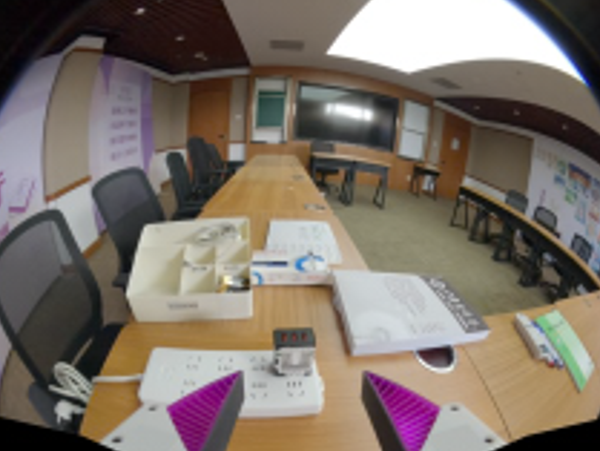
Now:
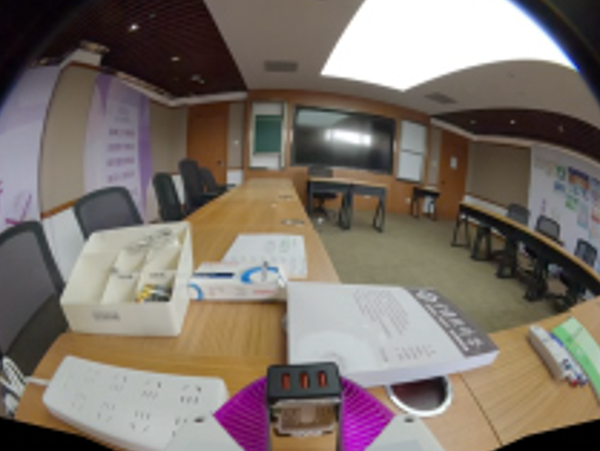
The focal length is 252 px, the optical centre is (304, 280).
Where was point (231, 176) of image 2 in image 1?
[233, 150]
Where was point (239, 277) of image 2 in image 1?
[293, 265]
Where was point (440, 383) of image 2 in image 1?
[448, 350]
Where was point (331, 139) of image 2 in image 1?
[332, 114]
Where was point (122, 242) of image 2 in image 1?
[179, 235]
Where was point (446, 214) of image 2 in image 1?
[445, 193]
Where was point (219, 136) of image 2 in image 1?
[221, 110]
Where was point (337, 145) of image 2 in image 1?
[338, 119]
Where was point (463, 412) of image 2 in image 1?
[464, 371]
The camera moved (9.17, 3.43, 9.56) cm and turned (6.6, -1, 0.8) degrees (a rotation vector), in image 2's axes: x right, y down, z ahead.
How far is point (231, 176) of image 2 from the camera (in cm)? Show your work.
Same point in image 1: (233, 150)
Lens distortion: too large to triangulate
Estimated depth: about 491.7 cm
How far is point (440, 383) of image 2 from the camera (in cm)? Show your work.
Same point in image 1: (448, 350)
Lens distortion: too large to triangulate
Estimated depth: about 24.4 cm
